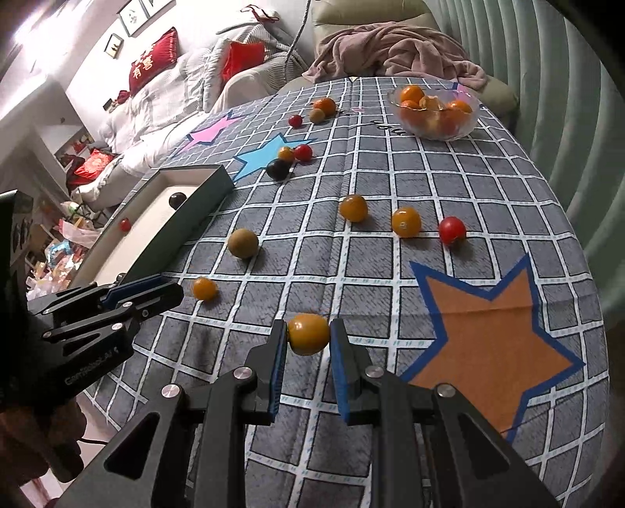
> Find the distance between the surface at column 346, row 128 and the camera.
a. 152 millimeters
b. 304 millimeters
b
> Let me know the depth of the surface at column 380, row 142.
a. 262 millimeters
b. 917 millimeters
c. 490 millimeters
a
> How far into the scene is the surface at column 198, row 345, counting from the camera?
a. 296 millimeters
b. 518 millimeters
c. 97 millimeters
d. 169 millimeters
d
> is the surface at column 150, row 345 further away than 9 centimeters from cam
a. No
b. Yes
b
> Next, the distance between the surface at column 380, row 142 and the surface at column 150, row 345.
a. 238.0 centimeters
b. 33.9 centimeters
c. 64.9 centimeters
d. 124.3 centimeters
b
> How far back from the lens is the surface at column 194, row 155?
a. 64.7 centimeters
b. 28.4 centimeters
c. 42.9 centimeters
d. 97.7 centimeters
c
